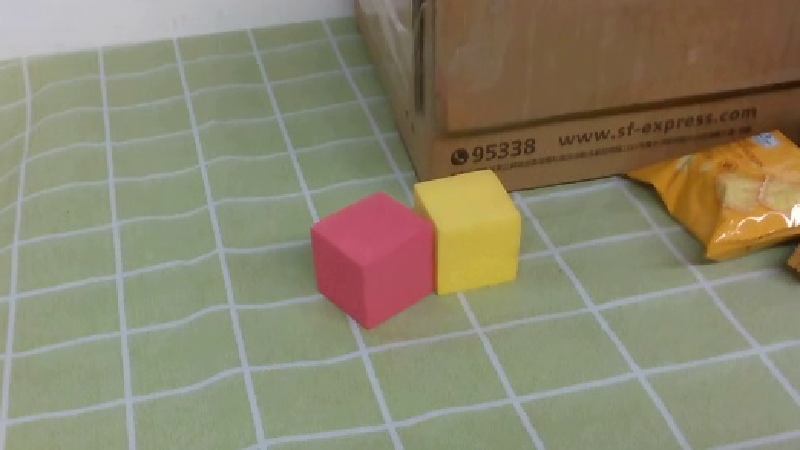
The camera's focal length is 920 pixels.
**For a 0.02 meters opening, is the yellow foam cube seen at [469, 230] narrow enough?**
No.

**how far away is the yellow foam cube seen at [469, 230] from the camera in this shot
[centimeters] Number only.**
38.5

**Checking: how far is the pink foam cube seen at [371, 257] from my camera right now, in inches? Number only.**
14.7

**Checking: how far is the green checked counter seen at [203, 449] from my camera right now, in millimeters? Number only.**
351

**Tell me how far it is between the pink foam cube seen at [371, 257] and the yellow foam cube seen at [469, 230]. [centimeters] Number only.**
4.5

